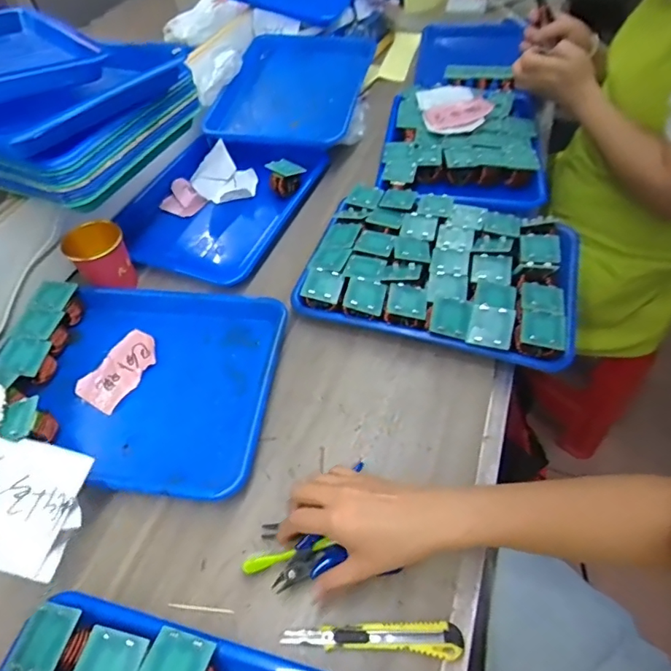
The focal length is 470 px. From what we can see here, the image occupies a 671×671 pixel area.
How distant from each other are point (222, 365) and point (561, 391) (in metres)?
0.913

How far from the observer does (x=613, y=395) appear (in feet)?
3.795

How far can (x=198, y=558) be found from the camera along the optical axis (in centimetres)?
43.1

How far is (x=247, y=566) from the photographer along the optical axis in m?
0.403

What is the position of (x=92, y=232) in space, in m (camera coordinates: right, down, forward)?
(-0.309, -0.131, 0.599)

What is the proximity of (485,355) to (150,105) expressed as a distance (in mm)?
495

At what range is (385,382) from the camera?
0.544 meters

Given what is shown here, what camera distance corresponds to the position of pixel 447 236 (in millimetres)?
629

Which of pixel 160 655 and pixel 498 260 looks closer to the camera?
pixel 160 655

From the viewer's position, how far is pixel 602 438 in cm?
128.2

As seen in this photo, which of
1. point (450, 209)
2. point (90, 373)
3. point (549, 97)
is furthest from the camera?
point (549, 97)

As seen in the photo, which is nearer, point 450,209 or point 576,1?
point 450,209

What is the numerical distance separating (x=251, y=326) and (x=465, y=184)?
449 mm

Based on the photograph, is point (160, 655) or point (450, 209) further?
point (450, 209)

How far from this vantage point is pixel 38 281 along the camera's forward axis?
599 mm

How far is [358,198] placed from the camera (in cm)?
68.5

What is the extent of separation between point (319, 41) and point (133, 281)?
0.724 metres

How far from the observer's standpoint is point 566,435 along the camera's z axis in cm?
125.9

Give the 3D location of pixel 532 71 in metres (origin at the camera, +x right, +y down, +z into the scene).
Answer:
(0.363, -0.487, 0.869)

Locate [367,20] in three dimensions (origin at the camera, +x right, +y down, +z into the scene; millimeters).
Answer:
(81, -789, 1182)

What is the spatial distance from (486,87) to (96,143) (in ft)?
2.780

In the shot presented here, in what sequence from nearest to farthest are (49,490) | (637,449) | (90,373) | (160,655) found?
1. (160,655)
2. (49,490)
3. (90,373)
4. (637,449)

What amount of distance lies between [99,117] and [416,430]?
48.2 centimetres
